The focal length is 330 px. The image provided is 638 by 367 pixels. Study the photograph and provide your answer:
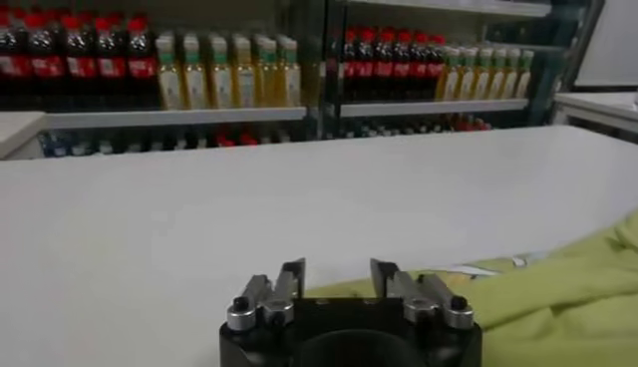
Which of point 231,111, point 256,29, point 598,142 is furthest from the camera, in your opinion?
point 256,29

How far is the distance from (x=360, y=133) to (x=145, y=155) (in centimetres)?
98.3

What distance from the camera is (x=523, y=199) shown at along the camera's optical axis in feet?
1.49

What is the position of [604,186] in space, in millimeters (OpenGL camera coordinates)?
(447, 3, -509)

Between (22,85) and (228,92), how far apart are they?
51.3 centimetres

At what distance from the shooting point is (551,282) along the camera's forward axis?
0.27 metres

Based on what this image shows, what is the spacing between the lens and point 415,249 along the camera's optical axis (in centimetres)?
33.8

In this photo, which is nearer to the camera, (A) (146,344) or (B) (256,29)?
(A) (146,344)

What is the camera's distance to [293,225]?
36.1 cm

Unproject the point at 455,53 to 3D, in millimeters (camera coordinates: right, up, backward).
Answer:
(500, 497, -1203)

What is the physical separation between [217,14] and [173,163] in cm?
91.4

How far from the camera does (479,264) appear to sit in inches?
11.84

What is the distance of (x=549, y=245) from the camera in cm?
35.9

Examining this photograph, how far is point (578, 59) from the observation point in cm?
214.5

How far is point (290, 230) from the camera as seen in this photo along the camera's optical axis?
353 millimetres

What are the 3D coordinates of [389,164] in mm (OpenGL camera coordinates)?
(113, 39, -529)

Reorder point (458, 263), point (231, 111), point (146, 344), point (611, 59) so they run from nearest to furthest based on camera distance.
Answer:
point (146, 344) → point (458, 263) → point (231, 111) → point (611, 59)

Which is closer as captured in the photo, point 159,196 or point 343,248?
point 343,248

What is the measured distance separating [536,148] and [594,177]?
12.6cm

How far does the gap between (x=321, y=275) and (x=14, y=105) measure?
3.300 ft

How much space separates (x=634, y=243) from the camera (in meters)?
0.34

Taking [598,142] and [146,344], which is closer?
[146,344]

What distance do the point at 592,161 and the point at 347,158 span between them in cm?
47.2
